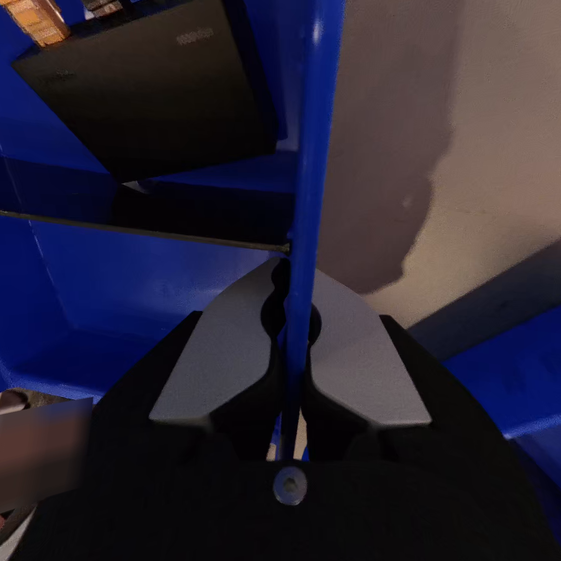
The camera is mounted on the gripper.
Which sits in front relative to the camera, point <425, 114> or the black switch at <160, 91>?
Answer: black switch at <160, 91>
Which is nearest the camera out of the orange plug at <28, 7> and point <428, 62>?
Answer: orange plug at <28, 7>
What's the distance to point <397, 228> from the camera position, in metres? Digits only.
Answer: 0.219
